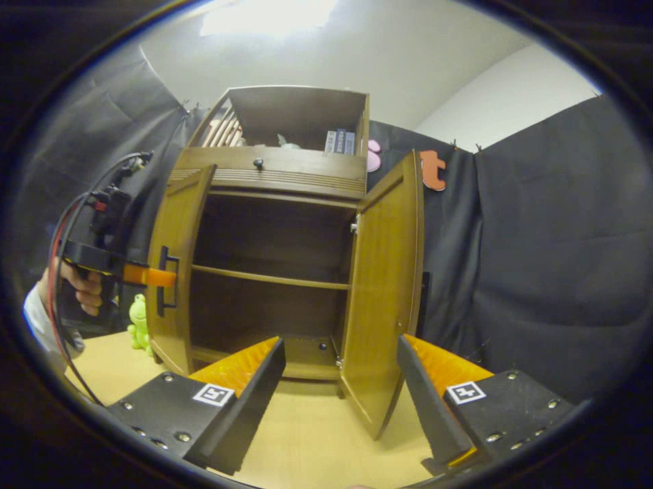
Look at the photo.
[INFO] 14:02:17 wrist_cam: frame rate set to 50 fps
Please tell me the depth of pixel [390, 338] as seen from the camera. In centimeters, please. Just the number. 24.9
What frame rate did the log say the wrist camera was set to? 50 fps
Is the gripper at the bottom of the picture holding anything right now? No, its jaws are open and empty
Which sits in front relative to the camera, pixel [486, 124] or the shoe cabinet at [285, 170]? shoe cabinet at [285, 170]
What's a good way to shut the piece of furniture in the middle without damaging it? Swing the doors gently by their handles
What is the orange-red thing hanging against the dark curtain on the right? A letter t
